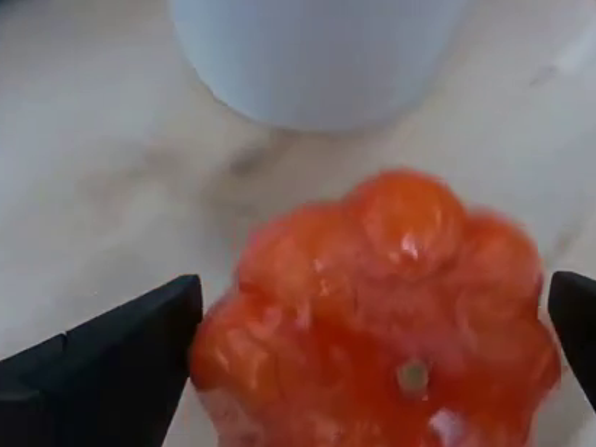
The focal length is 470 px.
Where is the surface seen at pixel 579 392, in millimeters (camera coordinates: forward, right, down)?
(133, 83, 50)

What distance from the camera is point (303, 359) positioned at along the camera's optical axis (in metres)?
0.082

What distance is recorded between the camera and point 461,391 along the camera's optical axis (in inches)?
3.27

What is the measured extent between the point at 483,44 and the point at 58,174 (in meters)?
0.153

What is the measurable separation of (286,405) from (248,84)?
0.303 ft

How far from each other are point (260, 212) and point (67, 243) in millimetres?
57

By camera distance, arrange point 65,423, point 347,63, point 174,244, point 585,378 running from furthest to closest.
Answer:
point 174,244, point 347,63, point 585,378, point 65,423

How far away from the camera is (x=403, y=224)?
84mm

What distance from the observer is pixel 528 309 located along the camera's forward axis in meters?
0.087

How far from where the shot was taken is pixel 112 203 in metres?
0.147

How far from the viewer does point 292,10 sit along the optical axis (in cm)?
10.2

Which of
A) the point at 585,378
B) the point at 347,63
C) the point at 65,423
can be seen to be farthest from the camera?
the point at 347,63

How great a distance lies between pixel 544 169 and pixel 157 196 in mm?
128

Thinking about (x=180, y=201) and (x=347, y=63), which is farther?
(x=180, y=201)

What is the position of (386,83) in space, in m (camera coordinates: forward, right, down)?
(0.136, 0.026, -0.041)

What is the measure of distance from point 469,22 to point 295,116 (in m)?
0.081

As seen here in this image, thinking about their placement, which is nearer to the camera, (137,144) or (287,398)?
(287,398)

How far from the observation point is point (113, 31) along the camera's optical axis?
0.540 feet

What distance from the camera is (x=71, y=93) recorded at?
157mm

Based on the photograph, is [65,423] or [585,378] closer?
[65,423]

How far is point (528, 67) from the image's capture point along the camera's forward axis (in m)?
0.166

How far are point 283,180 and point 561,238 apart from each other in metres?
0.093

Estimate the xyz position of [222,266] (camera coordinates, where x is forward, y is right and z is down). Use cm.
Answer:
(14.2, -2.2, 1.3)
